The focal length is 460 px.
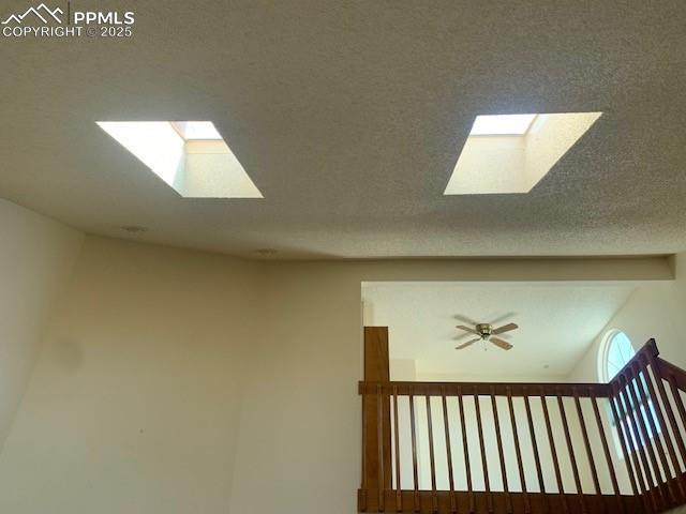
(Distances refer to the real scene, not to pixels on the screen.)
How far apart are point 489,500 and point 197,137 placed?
378cm

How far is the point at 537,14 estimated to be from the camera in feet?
6.10

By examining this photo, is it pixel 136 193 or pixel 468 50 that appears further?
pixel 136 193

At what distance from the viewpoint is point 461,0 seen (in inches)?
71.1

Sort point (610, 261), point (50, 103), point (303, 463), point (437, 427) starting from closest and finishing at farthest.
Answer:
point (50, 103)
point (303, 463)
point (610, 261)
point (437, 427)

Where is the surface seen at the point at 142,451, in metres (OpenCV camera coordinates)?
(-1.69, 1.64, 3.87)

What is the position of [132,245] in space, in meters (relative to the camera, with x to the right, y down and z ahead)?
(-2.07, -0.11, 4.50)

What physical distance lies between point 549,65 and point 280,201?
2027 millimetres

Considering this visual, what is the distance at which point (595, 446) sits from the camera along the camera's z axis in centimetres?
748

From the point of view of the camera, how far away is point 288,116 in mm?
2516

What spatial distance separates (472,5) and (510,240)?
2.83 metres

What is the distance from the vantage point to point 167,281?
450 centimetres

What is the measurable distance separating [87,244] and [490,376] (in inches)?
292

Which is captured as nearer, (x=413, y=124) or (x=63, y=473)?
(x=413, y=124)

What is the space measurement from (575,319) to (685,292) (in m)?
1.81

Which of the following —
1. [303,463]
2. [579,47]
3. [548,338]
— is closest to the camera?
[579,47]

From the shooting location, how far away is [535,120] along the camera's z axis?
329 cm

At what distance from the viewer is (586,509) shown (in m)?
3.68

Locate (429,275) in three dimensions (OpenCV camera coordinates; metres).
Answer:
(0.92, 0.20, 4.89)

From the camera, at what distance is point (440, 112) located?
8.07 feet

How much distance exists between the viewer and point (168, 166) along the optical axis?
11.0 feet

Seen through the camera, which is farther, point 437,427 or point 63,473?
point 437,427

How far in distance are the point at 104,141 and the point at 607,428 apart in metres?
7.48
